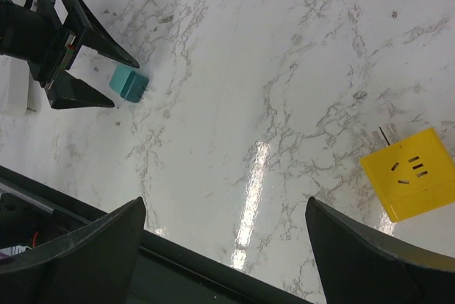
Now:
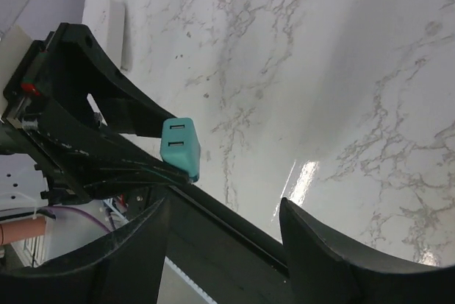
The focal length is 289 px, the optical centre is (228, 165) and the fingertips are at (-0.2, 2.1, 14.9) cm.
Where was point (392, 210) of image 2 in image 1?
[297, 198]
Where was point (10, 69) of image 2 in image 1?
out of view
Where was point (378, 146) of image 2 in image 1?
[275, 142]
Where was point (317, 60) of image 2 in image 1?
[213, 76]
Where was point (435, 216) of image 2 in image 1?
[331, 195]
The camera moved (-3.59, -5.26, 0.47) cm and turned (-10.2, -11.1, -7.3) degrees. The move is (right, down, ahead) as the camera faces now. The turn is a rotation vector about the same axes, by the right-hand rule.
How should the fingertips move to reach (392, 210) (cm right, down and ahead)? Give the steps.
Match in image 1: (297, 198)
Lens distortion: small
Corrected for the turn = (297, 198) rotated by (10.2, 11.1, 7.3) degrees = (357, 160)
Parallax in y = 160 - 210 = -50 px
Pixels from centre = 160 - 165 = -5 px
Depth = (focal length * move down - pixels from centre * move ahead) / parallax = (289 * (-5.26) - (-5) * 0.47) / (-50) = (-1520.14 - (-2.35)) / (-50) = -1517.79 / (-50) = 30.4 cm
Right of the camera ~ 17.5 cm
Down from the camera ~ 4.7 cm
From the fingertips = (right, down, depth) - fingertips = (17.5, 4.7, 30.4) - (-0.2, 2.1, 14.9) = (17.7, 2.6, 15.5) cm
Would closing now pinch that exact spot? no
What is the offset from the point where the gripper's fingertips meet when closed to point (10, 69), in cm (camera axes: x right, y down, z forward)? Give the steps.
Match in image 1: out of view, so can't triangulate
Estimated depth ~ 16.4 cm
Right of the camera = (x - centre x) * depth / focal length = (10 - 228) * 16.4 / 289 = -12.4 cm
Down from the camera = (y - centre y) * depth / focal length = (69 - 165) * 16.4 / 289 = -5.4 cm
From the fingertips = (right, down, depth) - fingertips = (-12.4, -5.4, 16.4) - (-0.2, 2.1, 14.9) = (-12.2, -7.5, 1.5) cm
Would closing now pinch that exact spot? no
